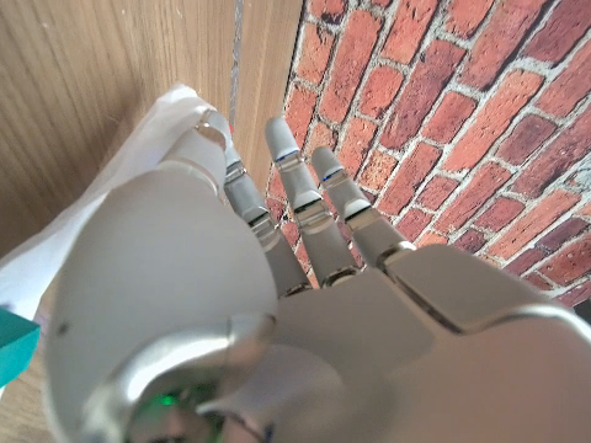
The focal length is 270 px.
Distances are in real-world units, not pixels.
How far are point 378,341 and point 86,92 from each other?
0.578 feet

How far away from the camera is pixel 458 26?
46.4cm

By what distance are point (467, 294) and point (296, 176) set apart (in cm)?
8.9

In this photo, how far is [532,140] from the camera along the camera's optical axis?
54.0 cm

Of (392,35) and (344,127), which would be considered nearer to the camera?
(392,35)

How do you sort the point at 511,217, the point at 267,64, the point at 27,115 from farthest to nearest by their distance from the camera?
the point at 511,217, the point at 267,64, the point at 27,115

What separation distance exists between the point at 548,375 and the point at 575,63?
2.004ft

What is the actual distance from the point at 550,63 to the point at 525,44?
4.9 cm

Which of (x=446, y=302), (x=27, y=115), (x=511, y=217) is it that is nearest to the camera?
(x=446, y=302)

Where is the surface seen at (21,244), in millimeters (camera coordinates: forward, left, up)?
(117, 130, -10)

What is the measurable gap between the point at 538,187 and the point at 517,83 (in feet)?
0.689

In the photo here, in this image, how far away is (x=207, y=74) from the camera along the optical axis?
255mm

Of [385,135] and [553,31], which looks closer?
[553,31]

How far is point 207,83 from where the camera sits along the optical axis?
10.23 inches

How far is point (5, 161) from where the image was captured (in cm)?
11.0

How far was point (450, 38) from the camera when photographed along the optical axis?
47.4 cm

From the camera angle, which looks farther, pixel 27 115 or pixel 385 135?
pixel 385 135

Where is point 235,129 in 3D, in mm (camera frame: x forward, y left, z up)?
(373, 84, 116)

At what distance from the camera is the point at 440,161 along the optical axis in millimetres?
599

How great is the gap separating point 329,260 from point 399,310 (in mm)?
52

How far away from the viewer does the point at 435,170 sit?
61.1 centimetres

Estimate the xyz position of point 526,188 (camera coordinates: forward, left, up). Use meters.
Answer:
(0.596, -0.453, 0.058)

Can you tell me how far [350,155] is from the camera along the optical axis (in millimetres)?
634
